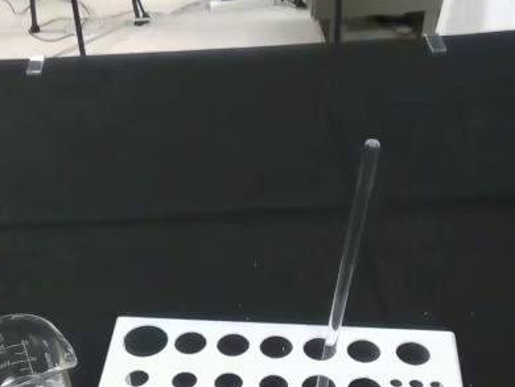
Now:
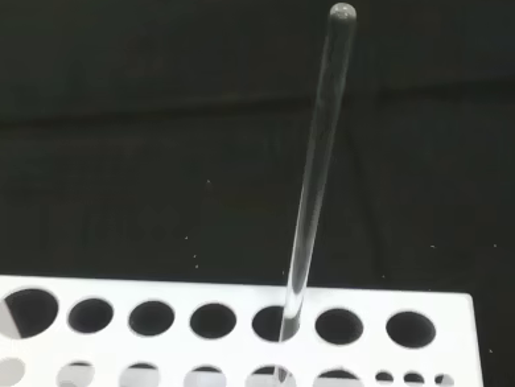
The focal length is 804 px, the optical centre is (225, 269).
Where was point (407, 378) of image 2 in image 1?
[411, 383]
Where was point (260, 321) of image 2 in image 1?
[308, 348]
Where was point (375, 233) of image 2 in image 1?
[382, 300]
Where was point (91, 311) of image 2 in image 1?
[189, 341]
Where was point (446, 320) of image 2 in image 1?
[437, 348]
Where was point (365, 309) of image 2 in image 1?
[381, 341]
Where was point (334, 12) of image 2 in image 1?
[367, 143]
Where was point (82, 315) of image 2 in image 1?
[183, 343]
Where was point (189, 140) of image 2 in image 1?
[239, 232]
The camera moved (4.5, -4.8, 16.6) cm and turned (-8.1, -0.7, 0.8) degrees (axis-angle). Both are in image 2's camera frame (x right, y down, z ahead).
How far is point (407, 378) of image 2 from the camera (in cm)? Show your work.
In image 1: (411, 383)
Lens distortion: small
Without the rotation = (411, 383) rotated by (8.1, 0.7, -0.8) degrees = (420, 266)
Shift in y = 266 - 378 = -112 px
Pixels from centre = 266 - 269 = -3 px
Depth = (focal length * move down - pixels from centre * move ahead) / shift = (804 * (-4.8) - (-3) * 16.6) / (-112) = (-3859.2 - (-49.8)) / (-112) = -3809.4 / (-112) = 34.0 cm
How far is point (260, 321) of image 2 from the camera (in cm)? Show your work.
In image 1: (308, 348)
Lens distortion: small
Without the rotation = (308, 348) rotated by (8.1, 0.7, -0.8) degrees = (318, 233)
Shift in y = 233 - 321 = -88 px
Pixels from centre = 233 - 269 = -36 px
Depth = (focal length * move down - pixels from centre * move ahead) / shift = (804 * (-4.8) - (-36) * 16.6) / (-88) = (-3859.2 - (-597.6)) / (-88) = -3261.6 / (-88) = 37.1 cm
